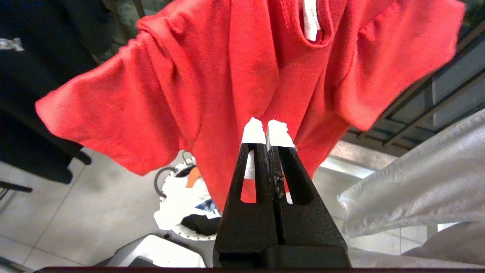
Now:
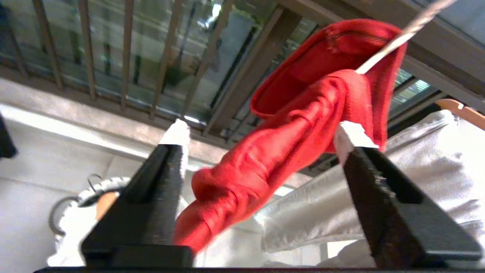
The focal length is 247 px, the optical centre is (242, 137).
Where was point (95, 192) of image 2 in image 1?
[187, 165]
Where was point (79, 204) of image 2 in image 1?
[176, 175]
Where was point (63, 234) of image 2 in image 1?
[164, 196]
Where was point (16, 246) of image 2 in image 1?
[140, 205]
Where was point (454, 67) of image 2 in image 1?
out of view
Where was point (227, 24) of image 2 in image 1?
out of view
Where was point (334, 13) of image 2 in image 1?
out of view
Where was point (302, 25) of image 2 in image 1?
out of view
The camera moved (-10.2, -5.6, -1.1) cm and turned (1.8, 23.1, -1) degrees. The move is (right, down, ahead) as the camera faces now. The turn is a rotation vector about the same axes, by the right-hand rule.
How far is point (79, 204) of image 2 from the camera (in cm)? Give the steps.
Match in image 1: (176, 175)
Lens distortion: small
With the camera's turn undone = (176, 175) rotated by (-1.8, -23.1, 1) degrees = (47, 190)
Disparity in x = 47 - 79 = -32 px
Pixels from centre = 47 - 242 = -195 px
Depth = (focal length × move right - pixels from centre × move ahead) / disparity = (247 × (-10.2) - (-195) × (-1.1)) / (-32) = (-2519.4 - 214.5) / (-32) = -2733.9 / (-32) = 85.4 cm
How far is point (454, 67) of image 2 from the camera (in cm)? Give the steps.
Match in image 1: out of view, so can't triangulate
Estimated depth ≈ 69.3 cm
